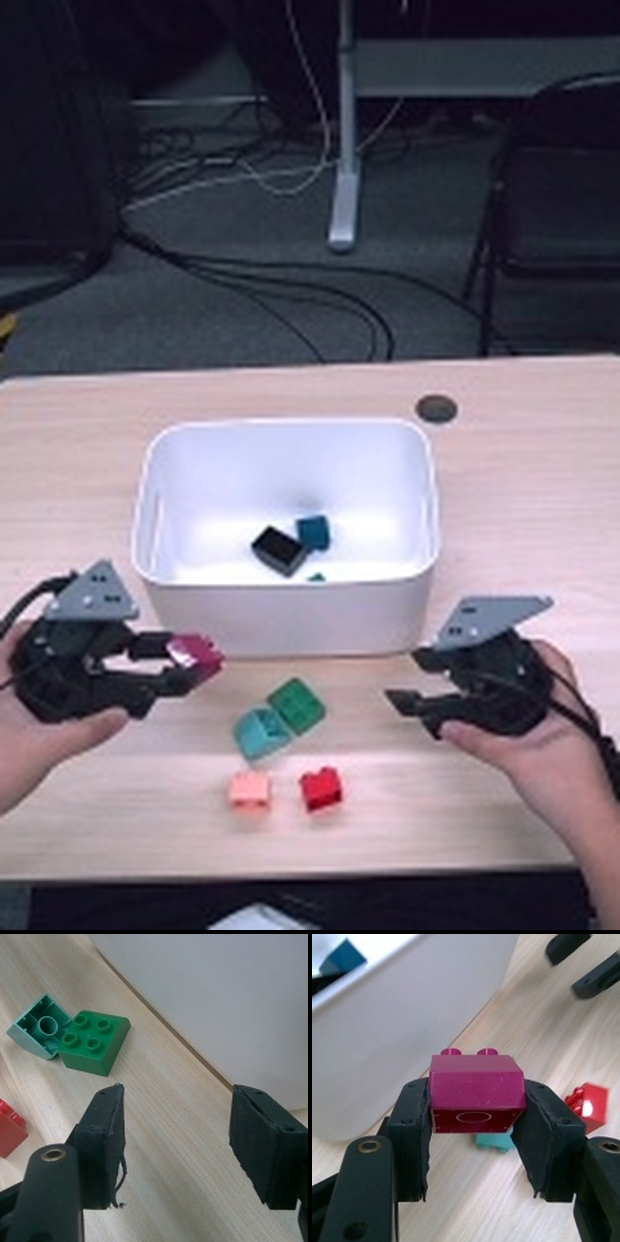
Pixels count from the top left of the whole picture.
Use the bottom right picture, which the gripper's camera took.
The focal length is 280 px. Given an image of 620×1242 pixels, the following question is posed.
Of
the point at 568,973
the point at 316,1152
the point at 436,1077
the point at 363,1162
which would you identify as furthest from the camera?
the point at 568,973

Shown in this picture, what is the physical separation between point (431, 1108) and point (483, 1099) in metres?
0.018

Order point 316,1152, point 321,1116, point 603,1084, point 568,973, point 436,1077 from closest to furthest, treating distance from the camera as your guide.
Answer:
point 436,1077 → point 321,1116 → point 316,1152 → point 603,1084 → point 568,973

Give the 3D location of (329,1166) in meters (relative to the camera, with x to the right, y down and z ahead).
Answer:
(-0.103, 0.059, 0.204)

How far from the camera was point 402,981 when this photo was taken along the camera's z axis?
0.124 meters

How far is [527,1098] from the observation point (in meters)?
0.093

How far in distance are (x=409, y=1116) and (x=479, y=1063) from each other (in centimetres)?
3.5

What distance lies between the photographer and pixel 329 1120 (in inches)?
6.53

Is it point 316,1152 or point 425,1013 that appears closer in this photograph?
point 425,1013

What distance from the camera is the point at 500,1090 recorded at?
0.307 ft

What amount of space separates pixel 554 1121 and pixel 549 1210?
0.163m

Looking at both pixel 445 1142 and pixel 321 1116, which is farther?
pixel 445 1142

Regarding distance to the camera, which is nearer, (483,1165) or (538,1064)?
(483,1165)

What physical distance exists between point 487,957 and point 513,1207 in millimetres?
185

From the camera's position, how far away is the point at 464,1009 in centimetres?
23.3

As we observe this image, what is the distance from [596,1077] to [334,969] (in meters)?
0.271

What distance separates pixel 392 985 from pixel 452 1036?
13.3 cm

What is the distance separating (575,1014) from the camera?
0.304 m

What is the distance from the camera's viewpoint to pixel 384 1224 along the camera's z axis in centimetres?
4.7

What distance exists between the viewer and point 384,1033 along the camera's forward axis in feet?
0.462

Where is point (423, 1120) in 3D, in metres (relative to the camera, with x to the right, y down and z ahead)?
(-0.012, 0.009, 0.080)

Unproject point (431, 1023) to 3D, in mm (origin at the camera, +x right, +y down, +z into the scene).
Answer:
(-24, -43, 187)

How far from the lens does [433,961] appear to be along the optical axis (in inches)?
5.38
